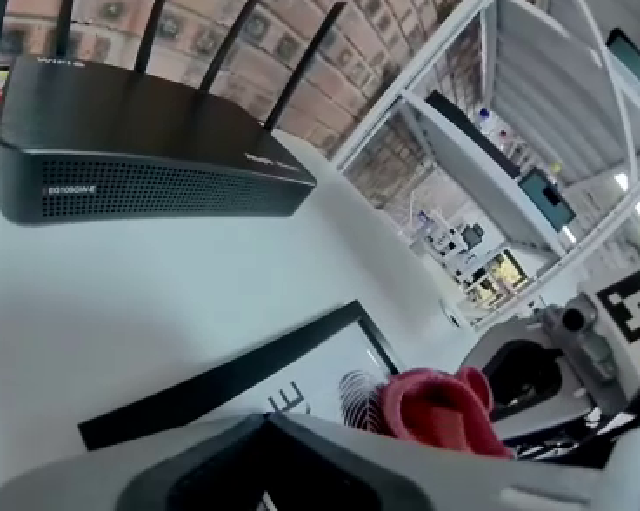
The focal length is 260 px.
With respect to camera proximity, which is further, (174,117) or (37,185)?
(174,117)

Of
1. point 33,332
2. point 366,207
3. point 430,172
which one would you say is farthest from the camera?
point 430,172

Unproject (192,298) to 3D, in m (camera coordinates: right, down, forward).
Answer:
(-0.068, 0.022, 0.129)

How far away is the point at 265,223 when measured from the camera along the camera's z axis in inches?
9.31

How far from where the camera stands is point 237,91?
0.427 meters

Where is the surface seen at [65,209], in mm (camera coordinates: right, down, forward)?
(-125, -28, 94)

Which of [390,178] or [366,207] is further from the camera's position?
[390,178]

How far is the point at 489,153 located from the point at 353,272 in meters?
0.588

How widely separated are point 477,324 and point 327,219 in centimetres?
50.1

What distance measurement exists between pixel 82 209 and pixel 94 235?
0.052 feet

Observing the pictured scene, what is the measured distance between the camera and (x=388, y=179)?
1354 mm

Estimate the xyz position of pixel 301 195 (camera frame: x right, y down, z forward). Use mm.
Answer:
(-17, -59, 257)

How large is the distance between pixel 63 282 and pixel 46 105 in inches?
4.00

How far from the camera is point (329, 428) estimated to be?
0.087 m

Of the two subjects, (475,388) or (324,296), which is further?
(324,296)

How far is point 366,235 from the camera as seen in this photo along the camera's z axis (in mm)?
418

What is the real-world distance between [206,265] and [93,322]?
0.077 metres

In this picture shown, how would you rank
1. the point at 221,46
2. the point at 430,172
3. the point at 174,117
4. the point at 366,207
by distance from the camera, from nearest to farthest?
the point at 174,117, the point at 221,46, the point at 366,207, the point at 430,172

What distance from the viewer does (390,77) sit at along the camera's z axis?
2.246ft

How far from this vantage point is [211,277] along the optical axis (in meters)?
0.148

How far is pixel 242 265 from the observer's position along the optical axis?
0.176 metres

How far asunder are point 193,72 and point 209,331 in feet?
1.368

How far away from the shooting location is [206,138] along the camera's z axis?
173mm
